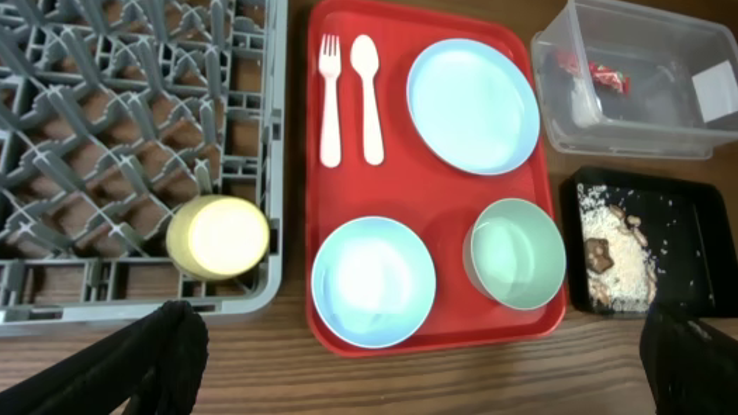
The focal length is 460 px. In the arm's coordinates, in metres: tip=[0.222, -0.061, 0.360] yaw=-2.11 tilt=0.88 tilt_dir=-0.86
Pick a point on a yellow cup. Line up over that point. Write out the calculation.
Yellow cup: at (218, 231)
Going straight down, the gripper lands at: (278, 333)
Offset right in the picture ≈ -0.058 m
Offset up in the picture ≈ 0.068 m
Picture right, in the arm's axes = (cos(yaw), sin(yaw)) = (cos(-2.11), sin(-2.11)) = (-0.513, -0.858)
Picture up, in the arm's axes = (-sin(yaw), cos(yaw)) = (0.858, -0.513)
Move = offset right · picture right + offset up · picture up = -0.058 · (-0.513, -0.858) + 0.068 · (0.858, -0.513) = (0.088, 0.015) m
New position = tip + move = (0.222, -0.061) + (0.088, 0.015) = (0.310, -0.046) m
Distance to move = √(0.088² + 0.015²) = 0.089 m
Lined up to begin with (within 0.02 m)? 0.089 ≥ 0.02, so no
